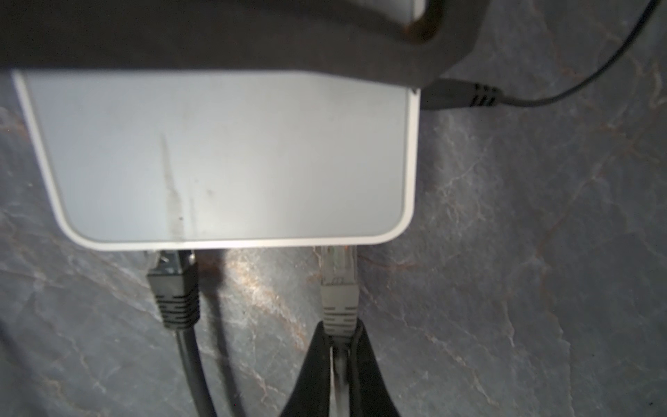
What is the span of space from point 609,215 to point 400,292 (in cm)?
8.8

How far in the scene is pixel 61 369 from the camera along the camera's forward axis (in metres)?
0.109

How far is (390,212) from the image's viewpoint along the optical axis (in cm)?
6.8

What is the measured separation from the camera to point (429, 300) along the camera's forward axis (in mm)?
102

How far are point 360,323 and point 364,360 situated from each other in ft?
0.047

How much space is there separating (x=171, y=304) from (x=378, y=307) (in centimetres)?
8.0

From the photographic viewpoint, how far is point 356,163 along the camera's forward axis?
6.4cm

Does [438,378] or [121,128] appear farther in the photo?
[438,378]

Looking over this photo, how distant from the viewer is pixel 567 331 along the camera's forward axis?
0.106 meters

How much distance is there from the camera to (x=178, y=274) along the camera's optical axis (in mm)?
80

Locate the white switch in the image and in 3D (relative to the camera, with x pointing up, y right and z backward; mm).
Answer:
(223, 155), at (11, -31, -63)

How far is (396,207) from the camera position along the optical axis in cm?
6.7

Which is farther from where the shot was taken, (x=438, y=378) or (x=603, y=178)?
(x=438, y=378)

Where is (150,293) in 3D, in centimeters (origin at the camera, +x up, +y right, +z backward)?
(-3.7, -7.9, -10.0)

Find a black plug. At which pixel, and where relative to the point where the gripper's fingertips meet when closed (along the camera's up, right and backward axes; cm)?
(173, 285), offset (2.3, -5.6, 1.3)

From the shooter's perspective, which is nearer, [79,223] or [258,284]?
[79,223]

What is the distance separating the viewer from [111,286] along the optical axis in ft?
0.324

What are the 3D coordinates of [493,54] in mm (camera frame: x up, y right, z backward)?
(46, 53, -79)

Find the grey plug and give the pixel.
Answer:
[337, 285]
